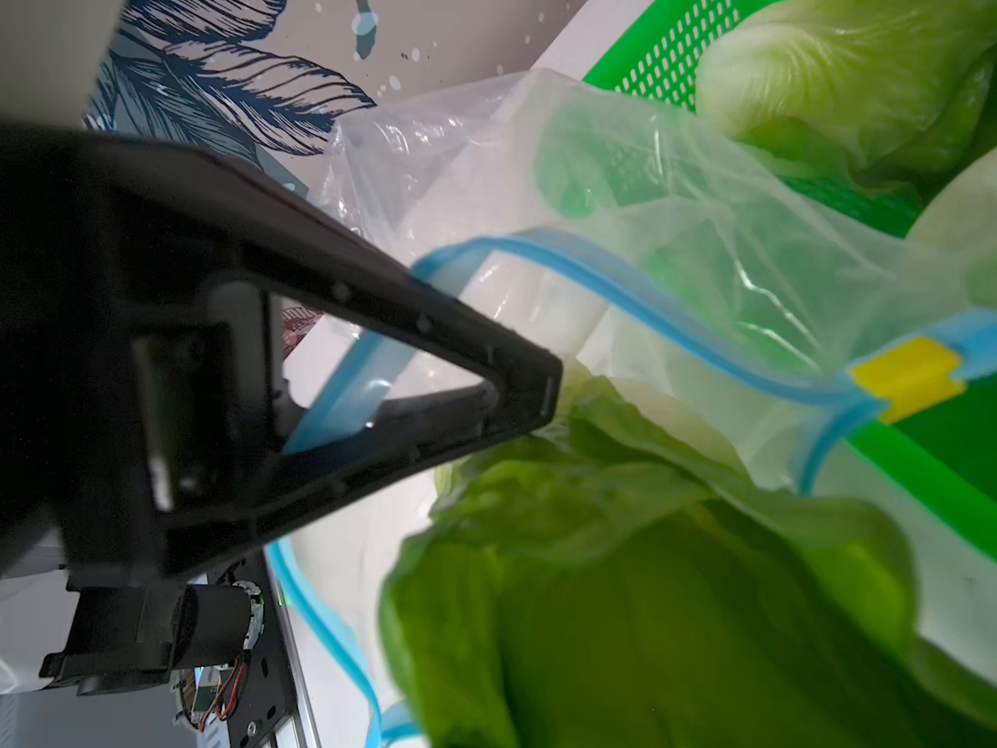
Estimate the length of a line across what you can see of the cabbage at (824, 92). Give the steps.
Actual span: about 16.1 cm
Edges: (696, 92), (988, 92)
Span in pixels = 988 - 696 = 292 px
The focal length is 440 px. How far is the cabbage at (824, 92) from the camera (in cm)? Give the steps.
Depth = focal length * actual span / span in pixels = 440 * 16.1 / 292 = 24.3 cm
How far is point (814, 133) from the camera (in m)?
0.245
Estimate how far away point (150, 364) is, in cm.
6.2
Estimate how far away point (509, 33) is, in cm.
56.0
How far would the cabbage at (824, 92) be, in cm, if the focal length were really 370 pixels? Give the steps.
Depth = focal length * actual span / span in pixels = 370 * 16.1 / 292 = 20.4 cm
